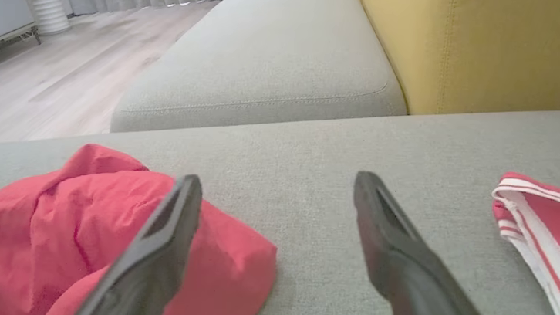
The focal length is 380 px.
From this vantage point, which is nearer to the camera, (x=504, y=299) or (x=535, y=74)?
(x=504, y=299)

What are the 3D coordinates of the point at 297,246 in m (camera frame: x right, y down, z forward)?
(0.013, 0.069, 0.294)

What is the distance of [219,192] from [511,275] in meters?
0.243

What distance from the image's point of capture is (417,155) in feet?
1.266

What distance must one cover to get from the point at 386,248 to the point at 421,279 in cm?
1.1

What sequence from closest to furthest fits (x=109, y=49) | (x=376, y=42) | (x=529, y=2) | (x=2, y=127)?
(x=529, y=2) → (x=376, y=42) → (x=2, y=127) → (x=109, y=49)

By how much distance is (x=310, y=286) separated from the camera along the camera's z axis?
26.4 centimetres

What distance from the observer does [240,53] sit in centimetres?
79.0

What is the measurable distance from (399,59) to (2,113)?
180.7 cm

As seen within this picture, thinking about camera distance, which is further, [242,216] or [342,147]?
[342,147]

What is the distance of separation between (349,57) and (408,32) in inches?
4.76

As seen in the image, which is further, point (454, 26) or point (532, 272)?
point (454, 26)

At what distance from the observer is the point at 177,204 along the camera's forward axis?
9.3 centimetres

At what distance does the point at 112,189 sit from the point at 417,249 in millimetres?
207

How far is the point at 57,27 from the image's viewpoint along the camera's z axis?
3.149 m

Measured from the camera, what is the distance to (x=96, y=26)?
325.8 centimetres

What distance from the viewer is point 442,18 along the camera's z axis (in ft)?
1.761

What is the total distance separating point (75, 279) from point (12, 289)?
4.2 centimetres

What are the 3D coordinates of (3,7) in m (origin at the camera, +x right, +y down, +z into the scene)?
(-1.929, -1.048, 2.552)

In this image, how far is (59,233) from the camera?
233 mm

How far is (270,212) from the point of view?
33.0cm

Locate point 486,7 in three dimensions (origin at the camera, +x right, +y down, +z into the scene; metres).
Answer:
(0.271, -0.198, 0.499)

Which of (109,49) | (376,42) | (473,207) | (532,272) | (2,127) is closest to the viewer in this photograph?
(532,272)
